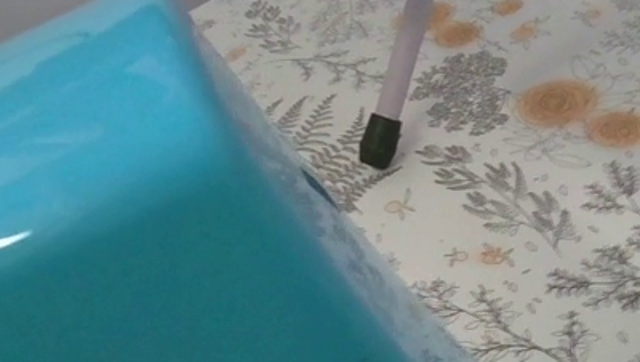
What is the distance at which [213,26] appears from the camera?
0.580 metres

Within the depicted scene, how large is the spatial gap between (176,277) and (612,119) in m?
0.319

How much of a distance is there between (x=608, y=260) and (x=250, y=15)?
0.385 meters

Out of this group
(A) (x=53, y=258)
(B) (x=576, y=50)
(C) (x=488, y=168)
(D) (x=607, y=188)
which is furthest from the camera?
(B) (x=576, y=50)

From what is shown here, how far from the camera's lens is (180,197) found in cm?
6.2

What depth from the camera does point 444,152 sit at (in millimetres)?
361

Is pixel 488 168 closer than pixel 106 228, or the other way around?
pixel 106 228

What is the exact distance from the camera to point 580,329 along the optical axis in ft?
0.824

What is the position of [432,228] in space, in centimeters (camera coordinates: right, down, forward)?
(5.3, 2.2, 32.1)

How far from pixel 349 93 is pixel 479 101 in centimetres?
8.7

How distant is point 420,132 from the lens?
381 mm

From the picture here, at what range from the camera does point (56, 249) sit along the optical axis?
62 millimetres

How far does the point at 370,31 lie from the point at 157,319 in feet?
1.451

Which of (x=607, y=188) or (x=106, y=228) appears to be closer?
(x=106, y=228)

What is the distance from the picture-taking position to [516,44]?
1.370ft

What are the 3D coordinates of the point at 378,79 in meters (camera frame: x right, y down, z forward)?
(0.037, -0.062, 0.439)

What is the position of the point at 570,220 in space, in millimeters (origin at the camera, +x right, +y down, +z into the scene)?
(110, 17, 295)

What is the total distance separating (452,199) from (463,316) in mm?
74

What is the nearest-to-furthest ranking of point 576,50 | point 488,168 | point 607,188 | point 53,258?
point 53,258
point 607,188
point 488,168
point 576,50

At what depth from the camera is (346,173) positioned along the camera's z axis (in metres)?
0.374

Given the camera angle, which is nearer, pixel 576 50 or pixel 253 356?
pixel 253 356

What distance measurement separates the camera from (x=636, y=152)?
314mm

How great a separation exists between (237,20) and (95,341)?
1.746 feet
